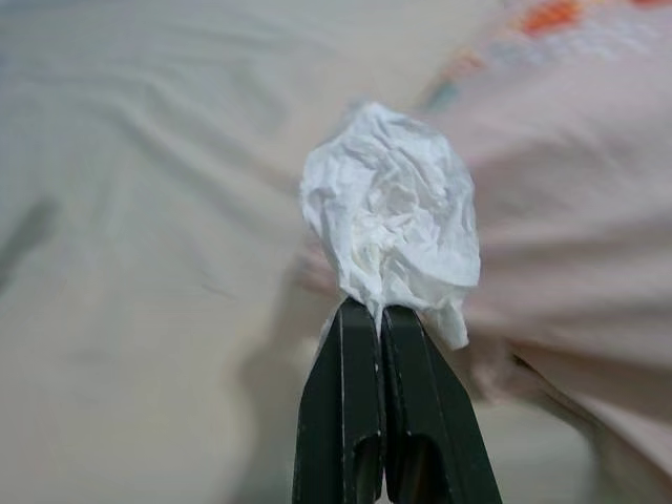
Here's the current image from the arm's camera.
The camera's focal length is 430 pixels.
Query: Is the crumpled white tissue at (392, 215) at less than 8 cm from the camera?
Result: no
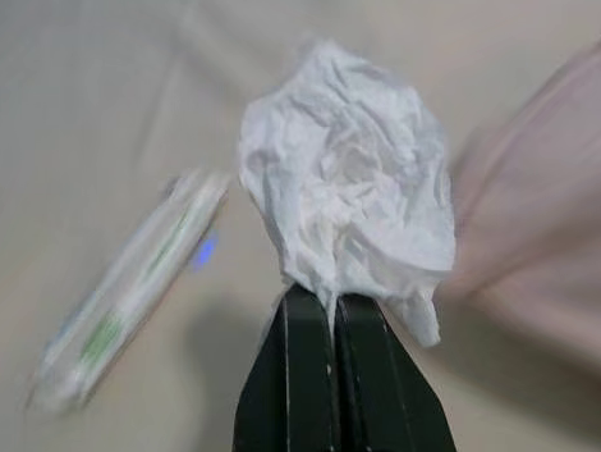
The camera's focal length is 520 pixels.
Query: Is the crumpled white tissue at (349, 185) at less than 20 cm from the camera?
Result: yes
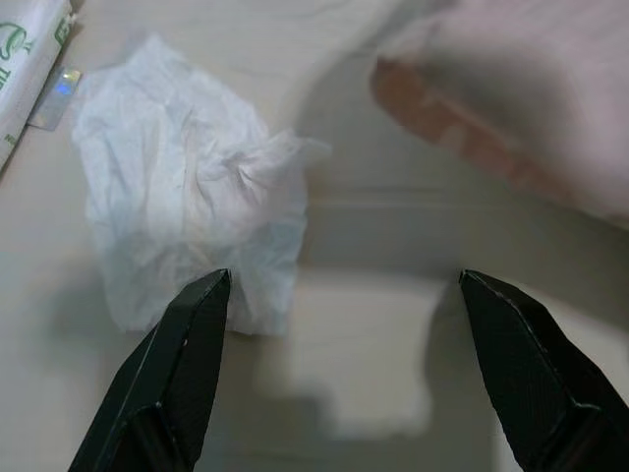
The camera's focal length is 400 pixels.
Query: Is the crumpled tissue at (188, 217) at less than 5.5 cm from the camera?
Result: no
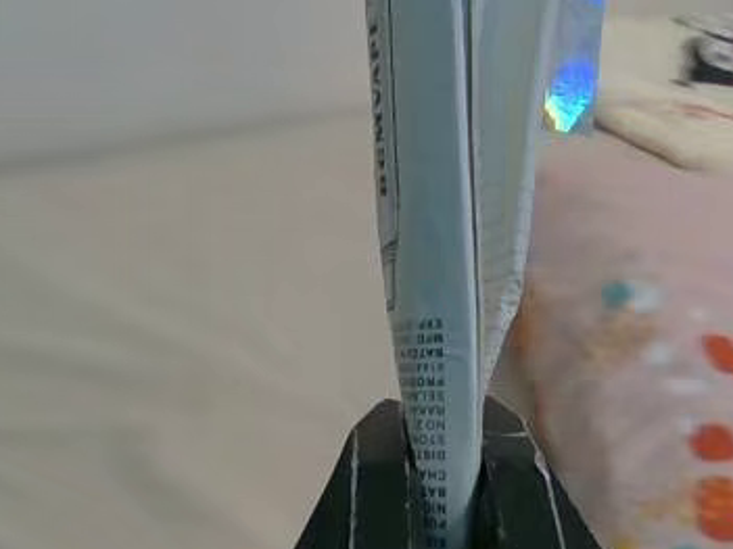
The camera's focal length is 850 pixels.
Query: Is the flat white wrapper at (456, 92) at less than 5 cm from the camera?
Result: no
